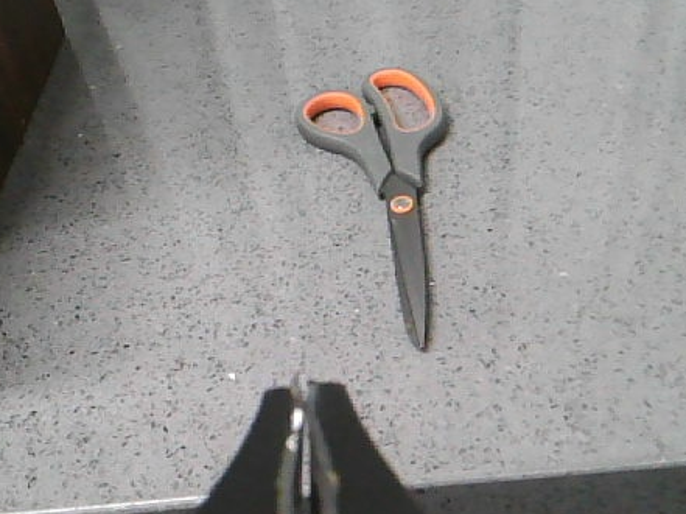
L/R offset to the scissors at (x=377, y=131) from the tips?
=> Around 4.2 cm right.
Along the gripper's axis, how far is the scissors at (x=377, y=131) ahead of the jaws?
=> That'd be 30.0 cm.
